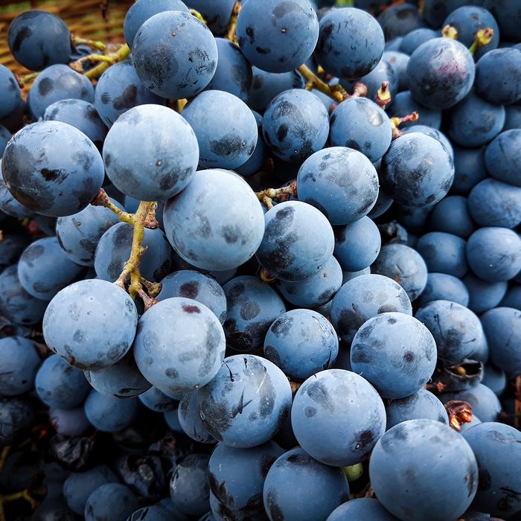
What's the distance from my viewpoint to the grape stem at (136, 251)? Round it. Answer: Maybe 13 cm.
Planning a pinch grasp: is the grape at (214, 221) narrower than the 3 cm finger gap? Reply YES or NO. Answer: YES
